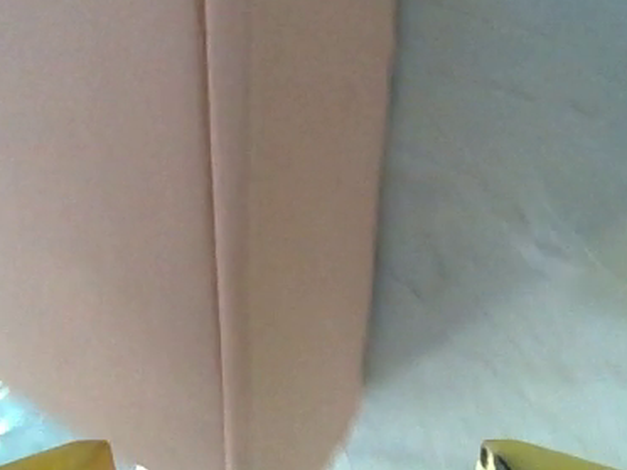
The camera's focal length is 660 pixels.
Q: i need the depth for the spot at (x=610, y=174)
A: It's about 9.7 cm away.
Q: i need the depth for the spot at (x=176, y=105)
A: It's about 7.7 cm away.
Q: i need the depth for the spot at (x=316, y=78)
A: It's about 8.5 cm away.
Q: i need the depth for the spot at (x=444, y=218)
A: It's about 11.5 cm away.
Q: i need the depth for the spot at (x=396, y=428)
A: It's about 14.3 cm away.
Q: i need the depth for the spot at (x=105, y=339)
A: It's about 10.6 cm away.
